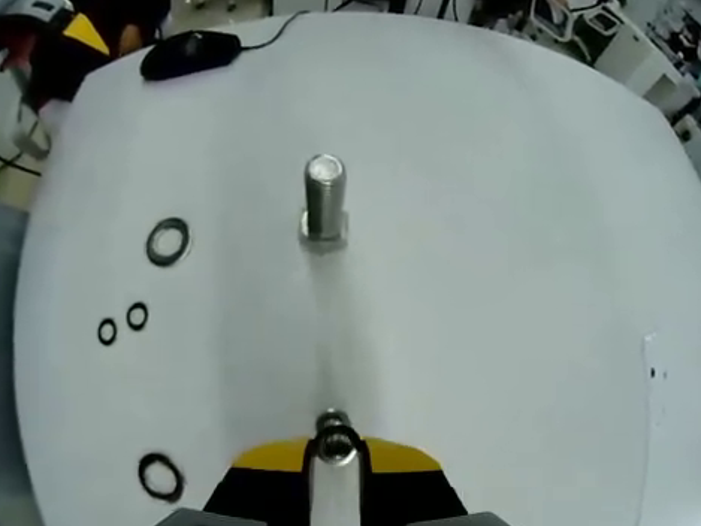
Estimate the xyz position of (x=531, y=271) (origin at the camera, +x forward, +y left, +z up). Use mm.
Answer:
(205, -132, -2)

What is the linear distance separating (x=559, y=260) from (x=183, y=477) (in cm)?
30.4

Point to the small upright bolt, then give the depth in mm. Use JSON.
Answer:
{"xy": [334, 440], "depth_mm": 114}

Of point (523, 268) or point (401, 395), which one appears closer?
point (401, 395)

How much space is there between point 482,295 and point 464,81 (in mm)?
224

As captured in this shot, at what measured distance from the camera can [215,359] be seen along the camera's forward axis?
16.4cm

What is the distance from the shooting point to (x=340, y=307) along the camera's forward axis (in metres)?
0.182

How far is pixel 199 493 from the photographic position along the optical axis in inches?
5.29

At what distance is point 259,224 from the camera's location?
195 mm

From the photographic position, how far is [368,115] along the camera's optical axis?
237 mm

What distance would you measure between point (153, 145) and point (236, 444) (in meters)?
0.235

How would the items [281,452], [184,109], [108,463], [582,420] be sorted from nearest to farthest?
1. [281,452]
2. [108,463]
3. [582,420]
4. [184,109]

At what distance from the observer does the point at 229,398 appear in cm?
15.8

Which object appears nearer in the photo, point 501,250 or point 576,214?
point 501,250

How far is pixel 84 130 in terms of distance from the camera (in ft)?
0.722

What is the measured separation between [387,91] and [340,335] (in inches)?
8.30

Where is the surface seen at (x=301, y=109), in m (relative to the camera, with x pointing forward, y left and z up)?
(0.234, 0.037, 0.125)

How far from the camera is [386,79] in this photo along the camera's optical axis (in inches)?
10.14
